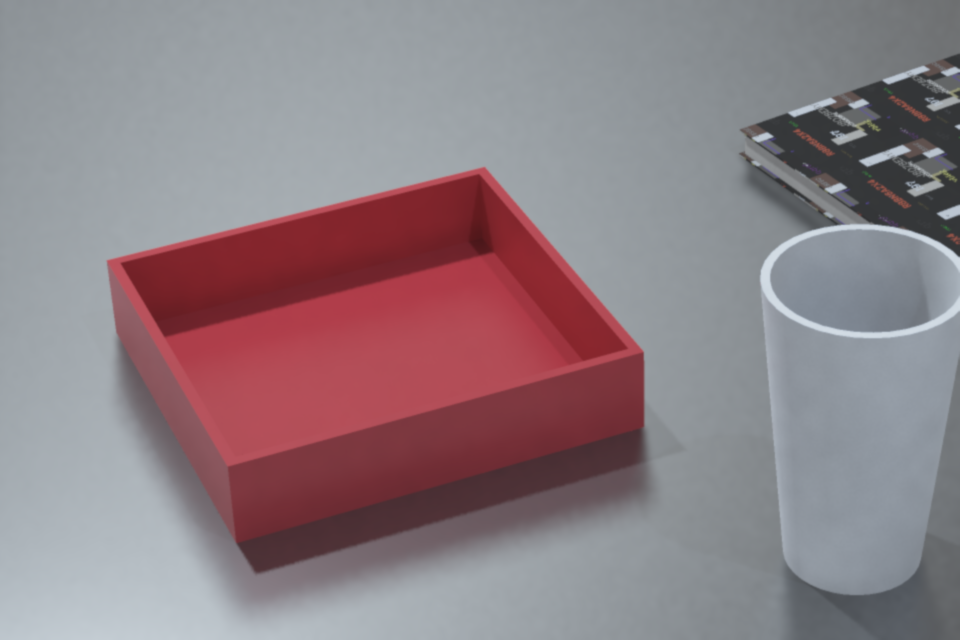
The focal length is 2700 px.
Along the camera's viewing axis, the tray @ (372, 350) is 40.5 inches out.
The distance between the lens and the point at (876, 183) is 43.3 inches.
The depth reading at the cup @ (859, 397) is 33.4 inches.
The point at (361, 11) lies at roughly 50.0 inches from the camera.
